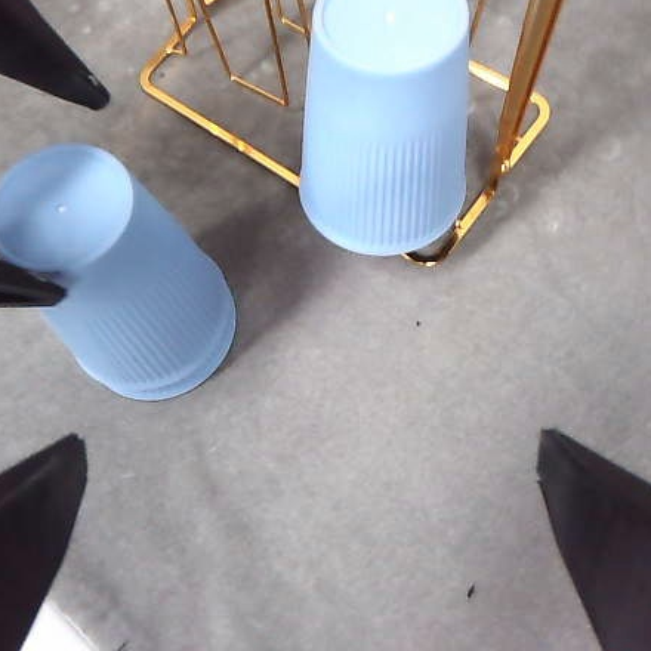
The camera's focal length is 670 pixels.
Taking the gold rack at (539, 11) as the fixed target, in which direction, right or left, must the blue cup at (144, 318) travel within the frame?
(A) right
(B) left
(A) right
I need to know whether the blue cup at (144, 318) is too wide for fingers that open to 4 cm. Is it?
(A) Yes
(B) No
(A) Yes
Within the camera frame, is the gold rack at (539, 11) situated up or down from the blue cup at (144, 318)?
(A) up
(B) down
(A) up
